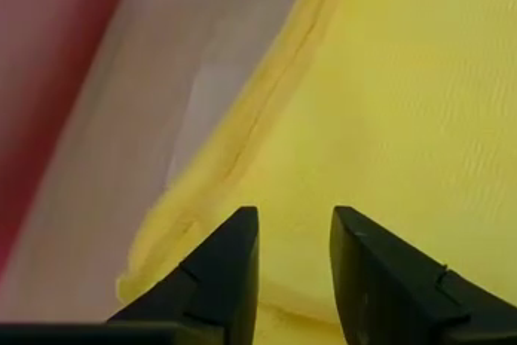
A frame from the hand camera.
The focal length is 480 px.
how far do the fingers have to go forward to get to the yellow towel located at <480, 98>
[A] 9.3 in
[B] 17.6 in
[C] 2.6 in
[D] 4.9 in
[C] 2.6 in
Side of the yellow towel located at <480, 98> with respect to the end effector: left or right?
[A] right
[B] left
[A] right
